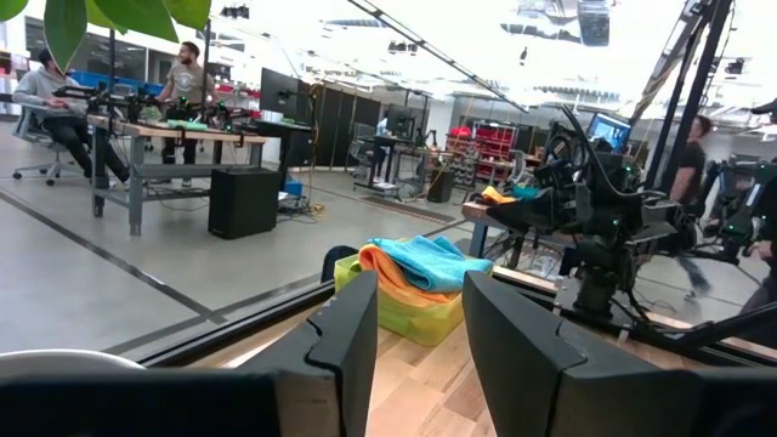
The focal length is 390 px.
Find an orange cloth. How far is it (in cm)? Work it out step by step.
Position in the image: (376, 261)
Endpoints: (359, 256), (438, 303)
Size in the image = √((438 - 359)² + (303 - 256)²) = 92 px
True size ≈ 13.1 cm
Distance = focal length · true size / size in the image = 390 · 13.1 / 92 = 55.5 cm
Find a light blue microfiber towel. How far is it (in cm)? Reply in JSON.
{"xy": [438, 274], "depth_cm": 57.1}
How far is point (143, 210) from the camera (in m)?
3.67
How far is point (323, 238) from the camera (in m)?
3.73
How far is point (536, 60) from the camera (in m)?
5.01
